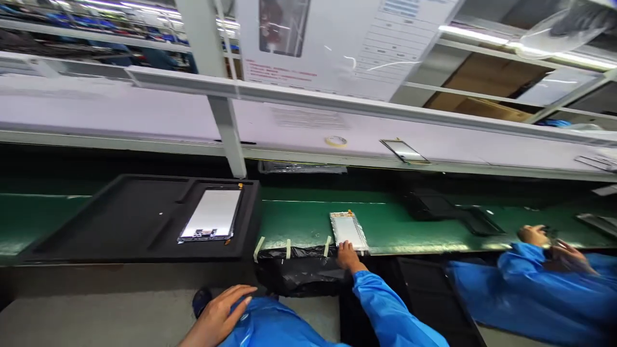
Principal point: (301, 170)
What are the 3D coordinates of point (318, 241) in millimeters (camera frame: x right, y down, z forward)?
(82, 451, 714)

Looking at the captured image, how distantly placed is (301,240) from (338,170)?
0.605 meters

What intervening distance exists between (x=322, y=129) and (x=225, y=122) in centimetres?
50.0

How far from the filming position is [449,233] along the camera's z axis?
0.876 m

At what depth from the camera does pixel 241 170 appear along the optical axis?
1.754 ft

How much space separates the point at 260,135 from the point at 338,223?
2.242 ft

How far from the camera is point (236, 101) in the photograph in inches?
24.78

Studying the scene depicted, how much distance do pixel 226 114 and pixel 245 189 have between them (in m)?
0.315

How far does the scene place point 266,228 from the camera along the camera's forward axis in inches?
28.80

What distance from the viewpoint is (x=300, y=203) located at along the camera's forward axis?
0.873 meters

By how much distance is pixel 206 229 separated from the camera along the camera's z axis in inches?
53.33

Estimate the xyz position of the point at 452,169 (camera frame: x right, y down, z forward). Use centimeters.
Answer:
(64.7, -0.5, 64.1)

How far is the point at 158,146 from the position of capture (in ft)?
1.707

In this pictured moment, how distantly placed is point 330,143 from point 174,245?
63.6 cm

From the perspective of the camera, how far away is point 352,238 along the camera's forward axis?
72.0 cm

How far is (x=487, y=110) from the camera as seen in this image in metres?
1.820

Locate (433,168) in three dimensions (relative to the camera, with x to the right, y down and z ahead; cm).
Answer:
(54.7, -1.1, 61.7)

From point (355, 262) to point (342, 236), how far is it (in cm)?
18.7
